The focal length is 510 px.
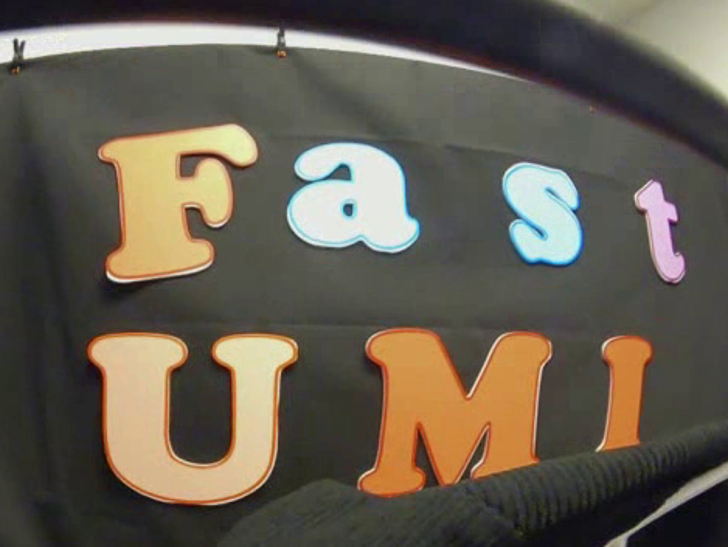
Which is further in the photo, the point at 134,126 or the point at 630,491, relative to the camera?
the point at 134,126

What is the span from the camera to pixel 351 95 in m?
0.960

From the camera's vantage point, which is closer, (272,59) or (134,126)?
(134,126)

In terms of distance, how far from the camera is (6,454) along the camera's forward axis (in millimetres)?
555

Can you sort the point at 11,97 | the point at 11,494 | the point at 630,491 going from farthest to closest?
1. the point at 11,97
2. the point at 11,494
3. the point at 630,491

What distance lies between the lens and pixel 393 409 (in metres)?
0.747

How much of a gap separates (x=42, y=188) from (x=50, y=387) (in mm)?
392

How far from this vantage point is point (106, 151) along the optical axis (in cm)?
76.8

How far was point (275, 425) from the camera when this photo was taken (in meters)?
0.690

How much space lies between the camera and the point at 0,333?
613 millimetres

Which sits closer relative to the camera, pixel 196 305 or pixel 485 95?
pixel 196 305

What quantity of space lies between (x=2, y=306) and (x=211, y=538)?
1.778ft

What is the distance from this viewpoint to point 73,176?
0.734 metres

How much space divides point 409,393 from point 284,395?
0.198 m

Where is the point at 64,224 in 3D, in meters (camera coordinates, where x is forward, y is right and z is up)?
(0.694, -0.470, 0.108)

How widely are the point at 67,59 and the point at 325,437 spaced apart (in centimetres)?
101.5

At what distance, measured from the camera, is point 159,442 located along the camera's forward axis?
631 millimetres

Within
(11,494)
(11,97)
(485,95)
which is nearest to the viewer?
(11,494)

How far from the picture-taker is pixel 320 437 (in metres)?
0.709

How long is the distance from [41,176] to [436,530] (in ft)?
2.863

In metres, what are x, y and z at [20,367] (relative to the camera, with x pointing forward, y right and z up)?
(0.614, -0.520, -0.150)

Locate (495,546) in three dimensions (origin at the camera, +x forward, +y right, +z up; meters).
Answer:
(0.119, 0.043, -0.082)

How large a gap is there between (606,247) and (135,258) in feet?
2.968
